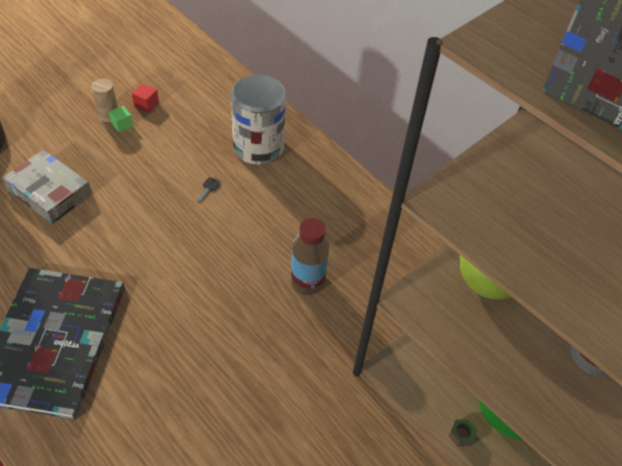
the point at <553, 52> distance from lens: 43.6 centimeters.
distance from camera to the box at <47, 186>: 92.1 centimeters.
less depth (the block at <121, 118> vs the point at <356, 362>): The point at <356, 362>.
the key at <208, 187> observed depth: 96.6 centimeters.
